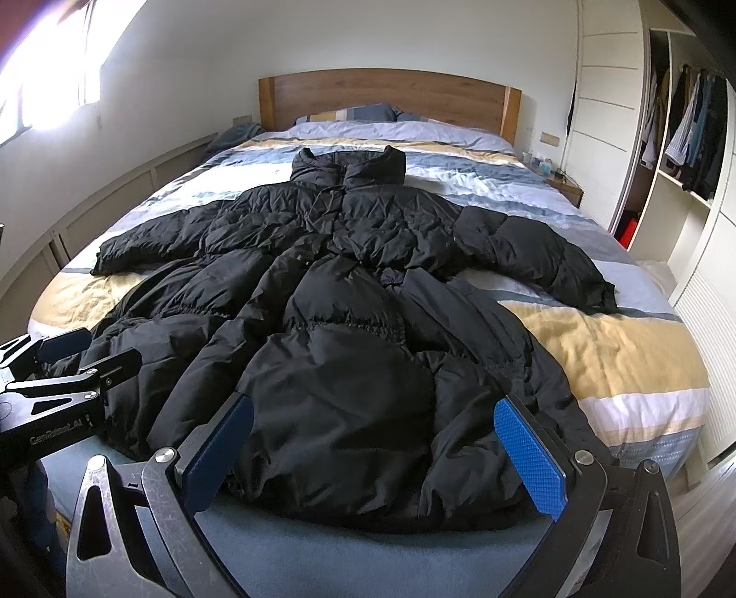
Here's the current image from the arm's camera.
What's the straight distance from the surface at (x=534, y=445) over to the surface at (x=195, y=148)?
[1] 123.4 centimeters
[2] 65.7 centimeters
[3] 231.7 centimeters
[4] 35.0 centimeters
3
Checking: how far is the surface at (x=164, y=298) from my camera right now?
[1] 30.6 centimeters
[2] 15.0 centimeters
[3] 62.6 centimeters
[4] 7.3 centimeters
1
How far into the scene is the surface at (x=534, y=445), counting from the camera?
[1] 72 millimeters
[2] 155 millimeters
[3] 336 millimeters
1
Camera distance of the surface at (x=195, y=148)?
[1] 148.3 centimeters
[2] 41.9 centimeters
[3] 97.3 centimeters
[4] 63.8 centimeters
1
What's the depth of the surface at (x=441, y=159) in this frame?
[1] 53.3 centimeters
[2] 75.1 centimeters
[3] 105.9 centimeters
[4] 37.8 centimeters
3
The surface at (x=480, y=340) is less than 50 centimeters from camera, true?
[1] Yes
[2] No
1
